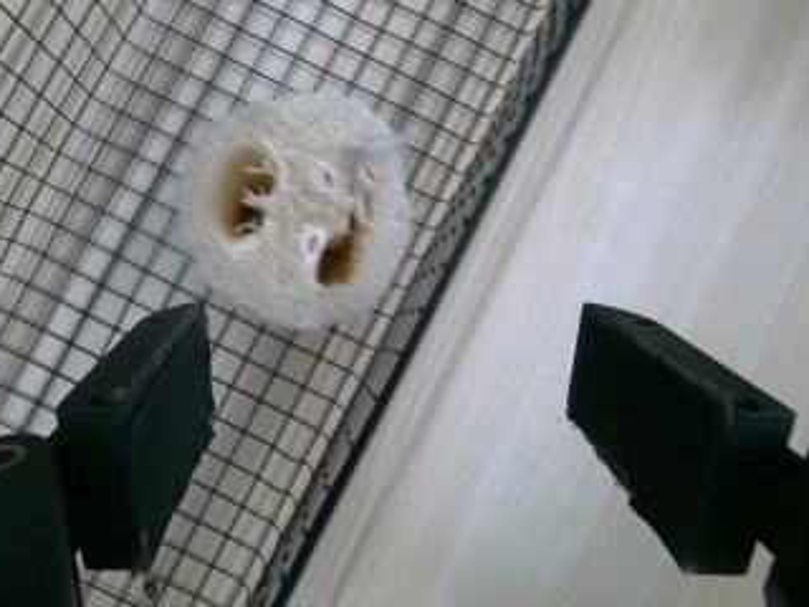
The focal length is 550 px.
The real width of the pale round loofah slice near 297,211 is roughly 6 cm.
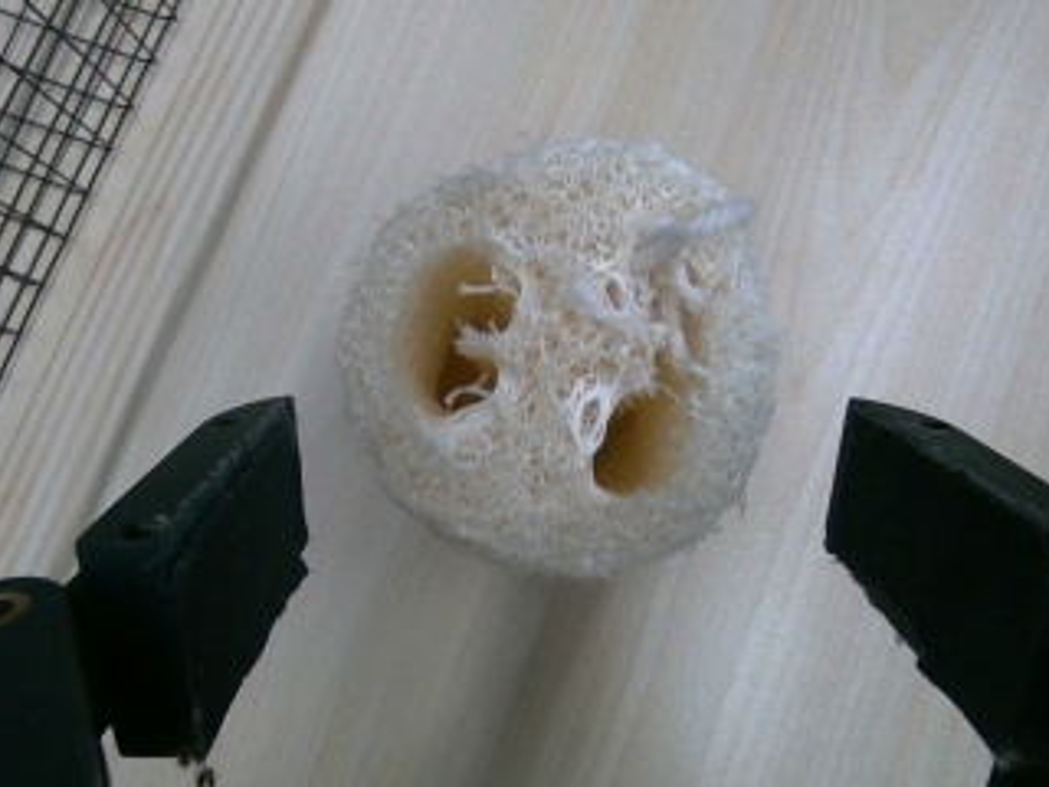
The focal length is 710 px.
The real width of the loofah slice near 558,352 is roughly 6 cm.
